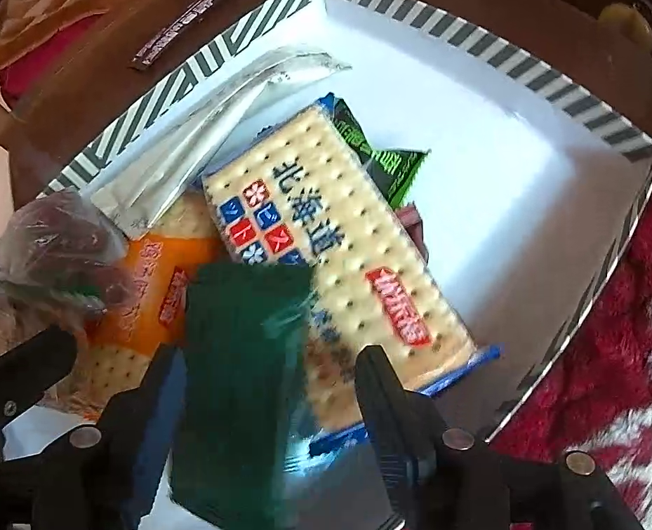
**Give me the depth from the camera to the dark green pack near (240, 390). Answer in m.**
about 0.125 m

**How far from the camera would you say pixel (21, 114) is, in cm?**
about 28.2 cm

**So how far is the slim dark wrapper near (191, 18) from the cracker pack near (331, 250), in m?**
about 0.242 m

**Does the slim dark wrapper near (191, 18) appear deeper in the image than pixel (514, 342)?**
yes

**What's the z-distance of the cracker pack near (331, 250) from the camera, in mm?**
about 143 mm

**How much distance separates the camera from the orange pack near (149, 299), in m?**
about 0.174 m

